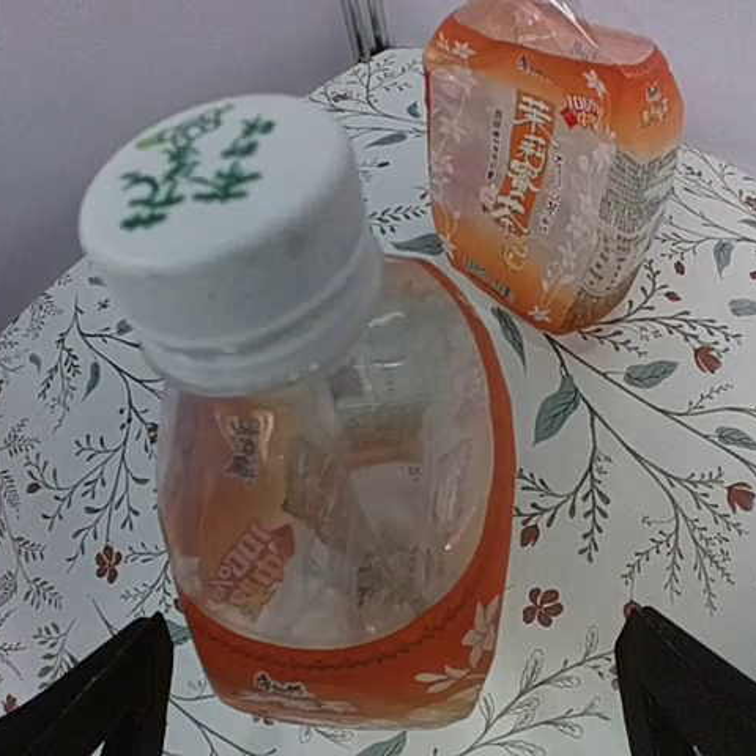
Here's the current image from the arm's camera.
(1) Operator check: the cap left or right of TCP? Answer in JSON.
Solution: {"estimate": "left"}
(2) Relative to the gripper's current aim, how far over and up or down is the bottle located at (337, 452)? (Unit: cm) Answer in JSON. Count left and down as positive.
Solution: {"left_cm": 1, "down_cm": -5}
